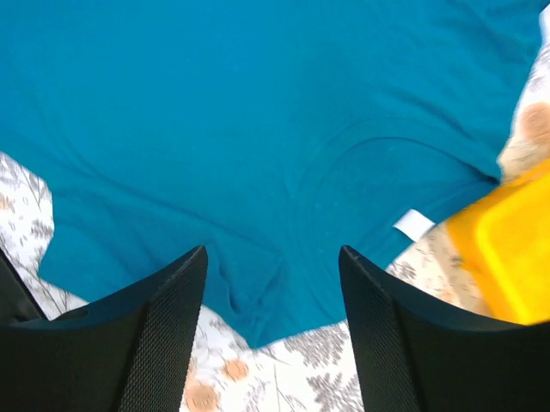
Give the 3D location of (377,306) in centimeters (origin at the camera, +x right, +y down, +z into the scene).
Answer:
(2.9, 2.7, 9.5)

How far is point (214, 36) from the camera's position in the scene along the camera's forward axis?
283 mm

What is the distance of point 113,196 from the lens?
0.890 ft

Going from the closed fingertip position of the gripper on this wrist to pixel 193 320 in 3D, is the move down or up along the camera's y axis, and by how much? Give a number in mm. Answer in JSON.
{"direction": "down", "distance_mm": 23}

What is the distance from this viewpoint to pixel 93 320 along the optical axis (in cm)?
6.9

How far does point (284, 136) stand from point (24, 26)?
22.6cm

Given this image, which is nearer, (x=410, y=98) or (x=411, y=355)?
(x=411, y=355)

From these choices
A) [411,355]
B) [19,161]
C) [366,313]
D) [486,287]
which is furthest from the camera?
[486,287]

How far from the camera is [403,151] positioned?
0.990 ft

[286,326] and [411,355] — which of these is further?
[286,326]

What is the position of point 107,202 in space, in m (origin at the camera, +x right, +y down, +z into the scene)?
(-0.135, -0.005, 0.270)

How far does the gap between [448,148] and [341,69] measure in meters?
0.120

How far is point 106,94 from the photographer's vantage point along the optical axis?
0.903ft

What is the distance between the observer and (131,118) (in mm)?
278

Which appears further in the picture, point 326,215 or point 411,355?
point 326,215

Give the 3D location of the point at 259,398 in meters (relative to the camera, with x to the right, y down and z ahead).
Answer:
(-0.014, 0.168, 0.297)

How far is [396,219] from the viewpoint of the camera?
303 millimetres

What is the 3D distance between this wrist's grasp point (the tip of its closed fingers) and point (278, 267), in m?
0.142

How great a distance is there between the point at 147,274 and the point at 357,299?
0.694ft

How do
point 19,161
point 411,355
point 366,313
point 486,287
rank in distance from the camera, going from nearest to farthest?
point 411,355 → point 366,313 → point 19,161 → point 486,287

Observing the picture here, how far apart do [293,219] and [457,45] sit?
0.710ft

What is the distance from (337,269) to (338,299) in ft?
0.088

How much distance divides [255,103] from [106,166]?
0.134 meters

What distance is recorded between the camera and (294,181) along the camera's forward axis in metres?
0.293

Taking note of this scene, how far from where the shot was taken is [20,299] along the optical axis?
0.276 meters

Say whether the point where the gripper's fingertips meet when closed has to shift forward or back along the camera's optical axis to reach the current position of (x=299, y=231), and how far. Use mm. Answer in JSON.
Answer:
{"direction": "forward", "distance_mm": 146}

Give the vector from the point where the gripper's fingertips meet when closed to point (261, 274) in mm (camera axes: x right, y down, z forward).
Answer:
(-10, 35, 133)
